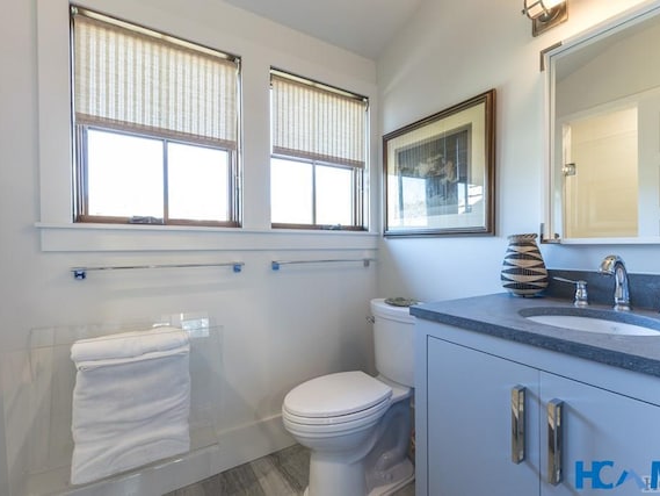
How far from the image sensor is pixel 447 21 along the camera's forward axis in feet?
5.57

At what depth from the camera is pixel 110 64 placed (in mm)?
1490

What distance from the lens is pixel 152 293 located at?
1560 millimetres

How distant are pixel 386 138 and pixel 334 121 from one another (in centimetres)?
35

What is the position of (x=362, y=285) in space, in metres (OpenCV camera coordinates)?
(0.22, 0.24, 2.16)

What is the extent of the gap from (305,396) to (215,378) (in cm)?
48

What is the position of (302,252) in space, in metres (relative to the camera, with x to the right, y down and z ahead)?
(-0.16, 0.03, 1.94)

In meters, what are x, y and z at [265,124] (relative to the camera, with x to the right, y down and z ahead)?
(-0.35, -0.67, 1.82)

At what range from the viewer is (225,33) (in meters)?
1.70

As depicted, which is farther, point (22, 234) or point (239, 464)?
point (239, 464)

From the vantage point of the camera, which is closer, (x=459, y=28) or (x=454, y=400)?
(x=454, y=400)

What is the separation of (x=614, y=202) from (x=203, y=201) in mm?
1767

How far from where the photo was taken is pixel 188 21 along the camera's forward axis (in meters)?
1.62

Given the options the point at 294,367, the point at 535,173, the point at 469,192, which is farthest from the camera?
the point at 294,367

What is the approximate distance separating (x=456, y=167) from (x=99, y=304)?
5.81ft

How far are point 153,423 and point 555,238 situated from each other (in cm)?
173

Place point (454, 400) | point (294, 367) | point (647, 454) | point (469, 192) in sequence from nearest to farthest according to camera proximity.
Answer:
point (647, 454), point (454, 400), point (469, 192), point (294, 367)

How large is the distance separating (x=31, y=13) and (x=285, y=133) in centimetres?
110

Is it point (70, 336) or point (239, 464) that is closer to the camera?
point (70, 336)

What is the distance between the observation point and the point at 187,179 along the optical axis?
1.70m

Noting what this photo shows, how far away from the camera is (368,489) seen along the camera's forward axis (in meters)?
1.47

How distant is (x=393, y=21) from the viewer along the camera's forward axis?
193 centimetres

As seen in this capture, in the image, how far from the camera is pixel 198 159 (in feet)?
5.64
